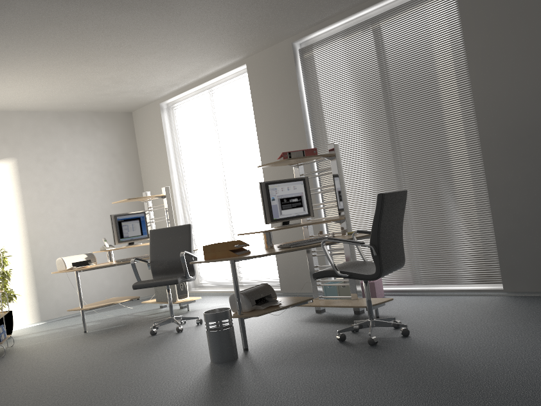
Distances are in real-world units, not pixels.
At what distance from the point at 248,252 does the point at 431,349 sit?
1596 mm

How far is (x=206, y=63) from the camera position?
710 cm

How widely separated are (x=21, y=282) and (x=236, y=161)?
3.37 m

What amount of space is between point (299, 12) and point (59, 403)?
4.23 metres

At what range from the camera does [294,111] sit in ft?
21.8

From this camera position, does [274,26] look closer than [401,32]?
No

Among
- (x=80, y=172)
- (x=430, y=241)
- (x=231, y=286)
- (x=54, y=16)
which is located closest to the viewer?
(x=54, y=16)

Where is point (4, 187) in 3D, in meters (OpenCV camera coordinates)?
(-3.62, -0.21, 7.64)

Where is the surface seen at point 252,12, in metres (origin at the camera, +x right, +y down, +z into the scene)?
(-0.18, -1.86, 5.58)

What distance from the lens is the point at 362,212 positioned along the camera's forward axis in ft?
20.3

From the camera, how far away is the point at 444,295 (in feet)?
18.0

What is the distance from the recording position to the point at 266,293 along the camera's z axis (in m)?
4.70

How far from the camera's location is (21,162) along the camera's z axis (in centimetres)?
783

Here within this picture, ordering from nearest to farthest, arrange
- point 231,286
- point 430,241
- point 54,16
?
point 54,16 → point 430,241 → point 231,286

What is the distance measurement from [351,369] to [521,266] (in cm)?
225

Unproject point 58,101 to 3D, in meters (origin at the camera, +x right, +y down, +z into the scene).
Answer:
(-2.91, -1.40, 7.72)

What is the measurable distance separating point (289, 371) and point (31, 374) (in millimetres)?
2352

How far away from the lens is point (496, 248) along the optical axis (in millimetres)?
5172

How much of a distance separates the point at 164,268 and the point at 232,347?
2.10 metres

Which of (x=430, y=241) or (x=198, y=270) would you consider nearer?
(x=430, y=241)

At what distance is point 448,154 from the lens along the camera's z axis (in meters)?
5.42

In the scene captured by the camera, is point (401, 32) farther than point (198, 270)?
No

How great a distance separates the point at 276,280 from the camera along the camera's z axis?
290 inches
